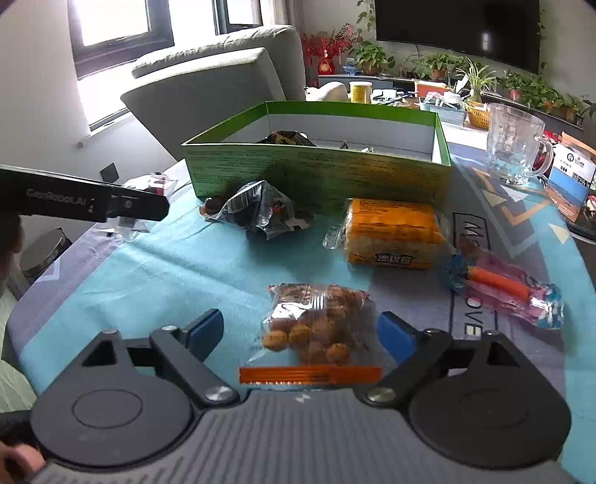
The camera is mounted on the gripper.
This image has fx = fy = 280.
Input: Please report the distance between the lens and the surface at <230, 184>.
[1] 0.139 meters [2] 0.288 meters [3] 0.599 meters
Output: [2]
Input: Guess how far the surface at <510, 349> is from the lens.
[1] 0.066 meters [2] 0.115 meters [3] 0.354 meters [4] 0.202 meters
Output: [1]
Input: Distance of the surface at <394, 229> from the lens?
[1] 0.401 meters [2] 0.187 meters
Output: [2]
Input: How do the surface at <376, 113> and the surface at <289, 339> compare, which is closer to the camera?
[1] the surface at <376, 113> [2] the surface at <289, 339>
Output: [2]
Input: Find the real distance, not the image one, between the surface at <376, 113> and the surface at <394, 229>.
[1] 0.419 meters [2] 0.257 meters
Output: [2]
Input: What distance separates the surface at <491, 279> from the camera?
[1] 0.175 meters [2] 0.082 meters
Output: [1]
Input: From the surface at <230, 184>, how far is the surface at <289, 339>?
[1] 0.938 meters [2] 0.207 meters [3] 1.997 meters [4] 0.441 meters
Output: [2]
